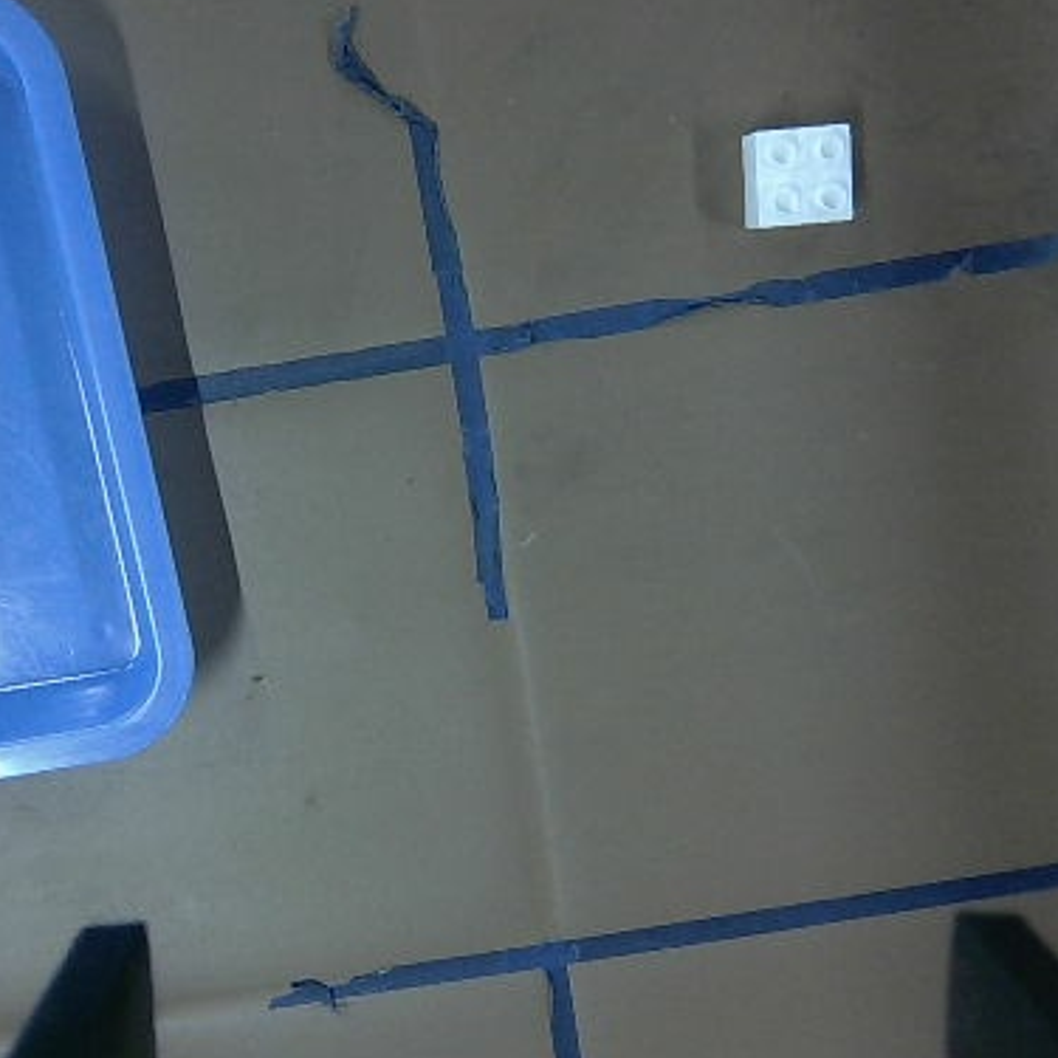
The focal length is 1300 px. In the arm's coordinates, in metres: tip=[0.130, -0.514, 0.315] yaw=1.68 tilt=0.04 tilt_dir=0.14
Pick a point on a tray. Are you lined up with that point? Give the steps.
Tray: pixel (119, 365)
Where the gripper would land: (481, 521)
Gap right in the picture ≈ -0.119 m
Gap up in the picture ≈ 0.060 m
Picture right, in the arm's axes = (cos(yaw), sin(yaw)) = (cos(1.68), sin(1.68)) = (-0.109, 0.994)
Picture up, in the arm's axes = (-sin(yaw), cos(yaw)) = (-0.994, -0.109)
Move = gap right × picture right + gap up × picture up = -0.119 × (-0.109, 0.994) + 0.060 × (-0.994, -0.109) = (-0.047, -0.125) m
Target = tip + move = (0.130, -0.514) + (-0.047, -0.125) = (0.083, -0.639) m
Distance to move = √((-0.047)² + (-0.125)²) = 0.134 m
Lined up (within 0.02 m)? 0.134 ≥ 0.02, so no
